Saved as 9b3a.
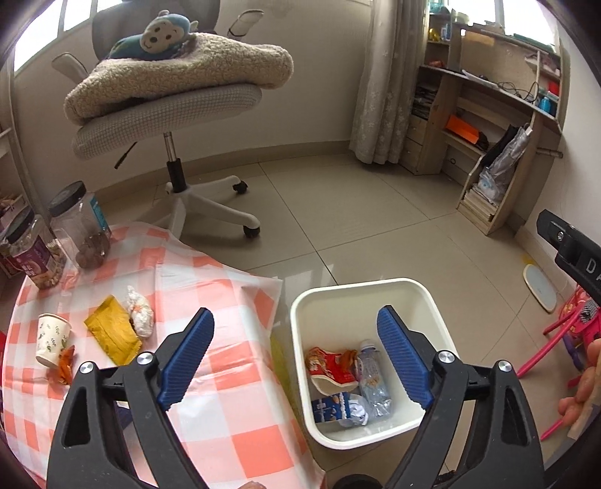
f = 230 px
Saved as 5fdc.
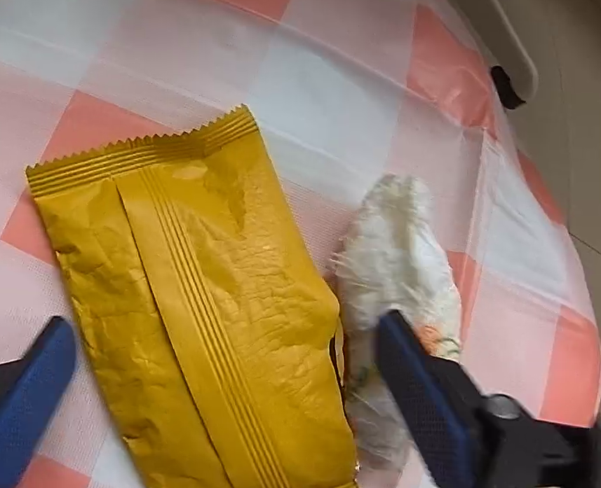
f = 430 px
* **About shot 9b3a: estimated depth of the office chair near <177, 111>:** 35.2 centimeters
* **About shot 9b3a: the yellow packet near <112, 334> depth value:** 23.4 centimeters
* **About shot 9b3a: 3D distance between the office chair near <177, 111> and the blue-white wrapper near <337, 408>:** 64.6 centimeters
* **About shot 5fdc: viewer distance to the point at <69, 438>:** 10.6 centimeters
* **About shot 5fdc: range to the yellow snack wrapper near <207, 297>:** 11.2 centimeters
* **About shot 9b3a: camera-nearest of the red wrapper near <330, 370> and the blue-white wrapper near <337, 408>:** the blue-white wrapper
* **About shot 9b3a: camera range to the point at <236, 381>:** 23.3 centimeters
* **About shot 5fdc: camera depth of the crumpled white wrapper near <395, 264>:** 12.1 centimeters
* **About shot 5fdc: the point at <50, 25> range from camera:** 12.5 centimeters
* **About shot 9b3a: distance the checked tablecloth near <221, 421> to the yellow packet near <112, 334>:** 19.3 centimeters
